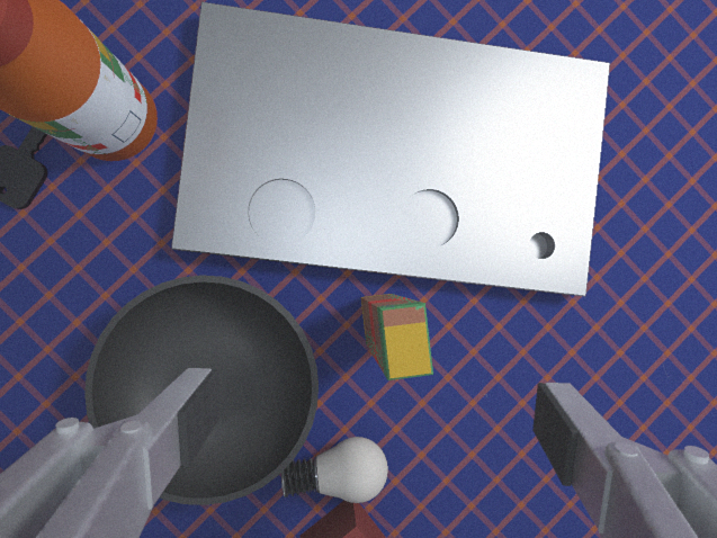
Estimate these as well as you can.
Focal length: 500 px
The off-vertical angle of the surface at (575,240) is 90 deg.
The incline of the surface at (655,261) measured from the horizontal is 0 deg.
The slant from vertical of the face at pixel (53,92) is 23 deg.
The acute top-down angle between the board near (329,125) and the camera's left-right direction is 6 deg.
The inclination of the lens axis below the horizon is 86 deg.
